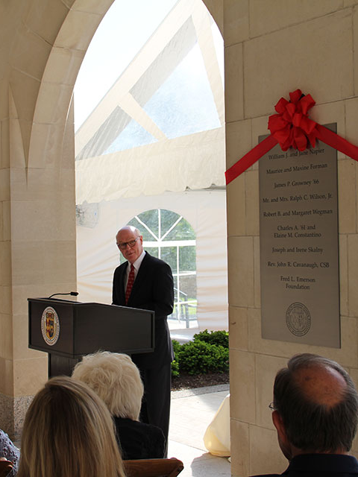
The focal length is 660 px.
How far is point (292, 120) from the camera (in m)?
2.869
